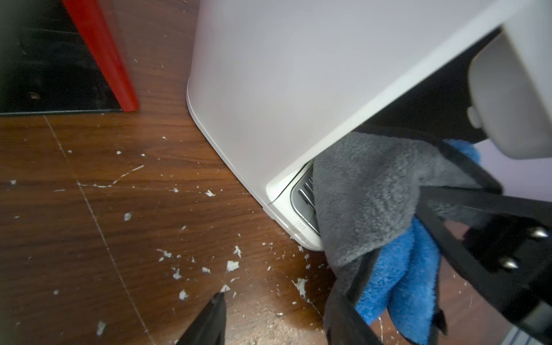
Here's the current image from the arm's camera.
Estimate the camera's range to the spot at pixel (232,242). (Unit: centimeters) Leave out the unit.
15.8
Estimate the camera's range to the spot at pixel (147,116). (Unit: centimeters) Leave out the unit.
15.1
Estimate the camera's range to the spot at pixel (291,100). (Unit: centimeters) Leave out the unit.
10.0
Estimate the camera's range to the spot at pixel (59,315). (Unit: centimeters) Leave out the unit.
10.6
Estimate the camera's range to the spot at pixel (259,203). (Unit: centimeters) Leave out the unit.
17.7
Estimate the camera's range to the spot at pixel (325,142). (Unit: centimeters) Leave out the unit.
10.3
